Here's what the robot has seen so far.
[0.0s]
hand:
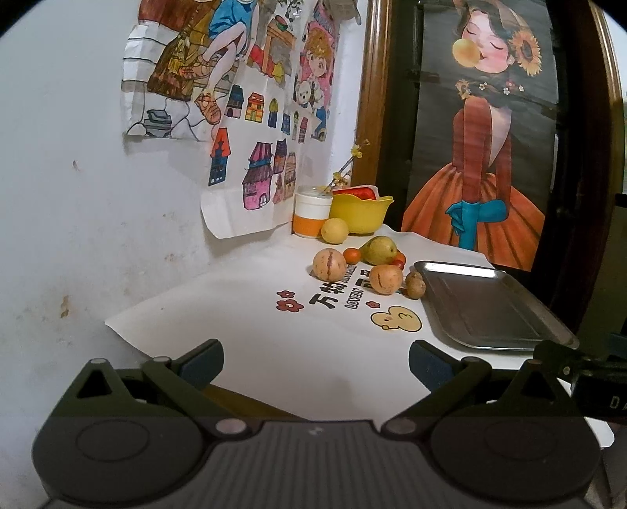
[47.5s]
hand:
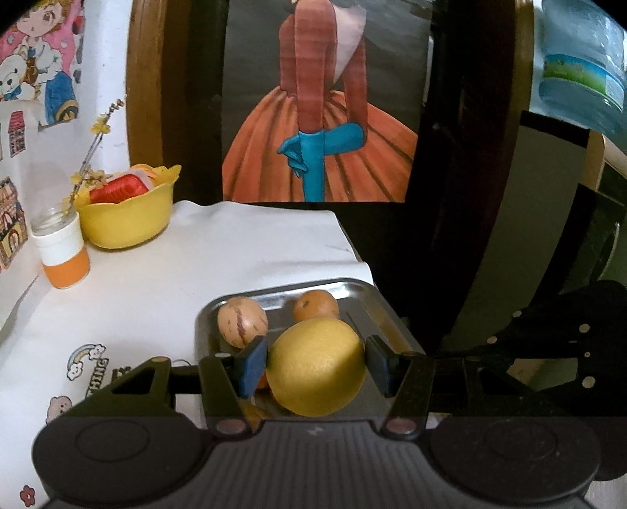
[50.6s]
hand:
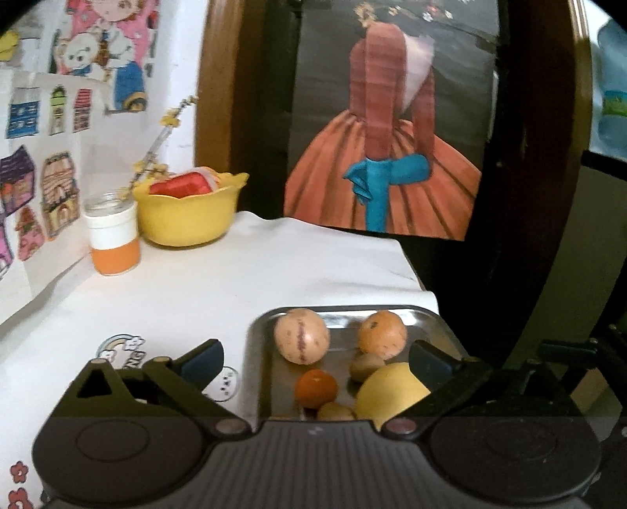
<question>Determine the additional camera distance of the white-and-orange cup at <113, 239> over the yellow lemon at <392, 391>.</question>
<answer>14.6cm</answer>
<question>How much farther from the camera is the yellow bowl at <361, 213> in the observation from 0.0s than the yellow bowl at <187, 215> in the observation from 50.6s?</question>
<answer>28.7cm</answer>
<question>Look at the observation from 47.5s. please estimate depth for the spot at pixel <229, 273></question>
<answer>38.3cm</answer>
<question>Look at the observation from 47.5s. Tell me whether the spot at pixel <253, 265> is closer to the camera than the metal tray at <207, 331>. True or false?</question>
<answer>False</answer>
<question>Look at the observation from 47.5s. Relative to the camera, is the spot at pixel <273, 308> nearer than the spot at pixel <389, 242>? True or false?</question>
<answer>True</answer>
